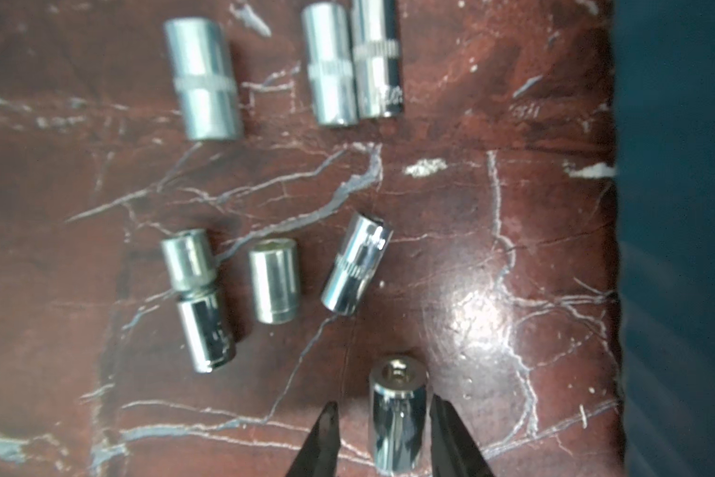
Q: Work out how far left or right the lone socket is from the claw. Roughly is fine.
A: Maybe 3mm right.
